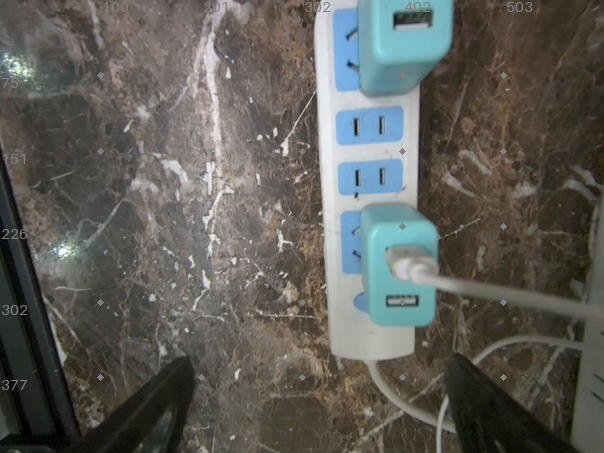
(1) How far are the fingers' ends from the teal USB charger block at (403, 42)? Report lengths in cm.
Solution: 10.9 cm
